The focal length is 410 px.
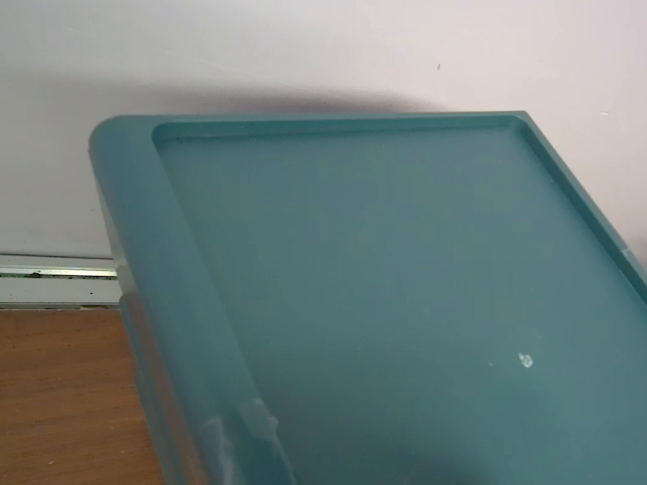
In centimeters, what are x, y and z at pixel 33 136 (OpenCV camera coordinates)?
(-15.9, -5.3, 25.8)

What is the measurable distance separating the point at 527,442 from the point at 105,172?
5.32 inches

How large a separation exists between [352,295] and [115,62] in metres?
0.19

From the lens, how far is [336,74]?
0.26 m

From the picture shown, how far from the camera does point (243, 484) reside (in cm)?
7.5

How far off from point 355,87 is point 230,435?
0.739 ft

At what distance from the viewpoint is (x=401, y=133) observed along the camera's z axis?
0.585 feet

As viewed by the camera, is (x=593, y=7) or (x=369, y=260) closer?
(x=369, y=260)

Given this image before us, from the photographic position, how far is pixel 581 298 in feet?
0.49

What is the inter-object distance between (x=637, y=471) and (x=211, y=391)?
13.1cm

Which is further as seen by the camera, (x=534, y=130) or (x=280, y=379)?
(x=534, y=130)

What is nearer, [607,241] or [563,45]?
[607,241]

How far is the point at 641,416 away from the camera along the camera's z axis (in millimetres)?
124

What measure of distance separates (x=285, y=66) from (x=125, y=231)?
0.17m

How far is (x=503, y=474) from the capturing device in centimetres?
9.9

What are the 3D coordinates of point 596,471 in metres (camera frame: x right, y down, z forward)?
(0.082, 0.065, 0.107)

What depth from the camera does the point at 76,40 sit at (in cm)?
22.5

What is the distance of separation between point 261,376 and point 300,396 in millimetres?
10

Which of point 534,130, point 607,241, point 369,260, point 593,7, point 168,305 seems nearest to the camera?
point 168,305

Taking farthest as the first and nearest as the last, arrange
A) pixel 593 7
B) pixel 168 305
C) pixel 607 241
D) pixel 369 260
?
pixel 593 7
pixel 607 241
pixel 369 260
pixel 168 305

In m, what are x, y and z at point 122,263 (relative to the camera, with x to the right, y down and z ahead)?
(-0.049, 0.006, 0.109)

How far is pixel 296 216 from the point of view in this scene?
129 mm

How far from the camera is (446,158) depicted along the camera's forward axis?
0.17 metres
